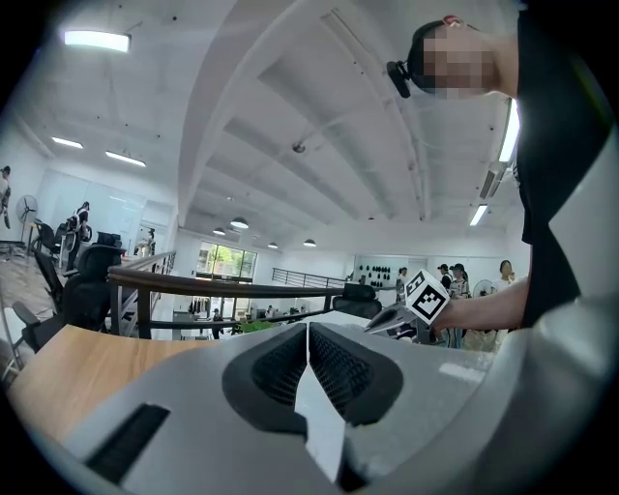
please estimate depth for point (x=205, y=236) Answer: around 5.67 meters
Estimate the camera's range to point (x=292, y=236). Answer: around 6.83 meters
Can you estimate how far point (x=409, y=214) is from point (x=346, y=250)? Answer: around 2.69 meters
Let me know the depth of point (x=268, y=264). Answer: around 6.69 meters
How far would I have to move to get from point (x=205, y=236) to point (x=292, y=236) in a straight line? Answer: around 3.96 meters
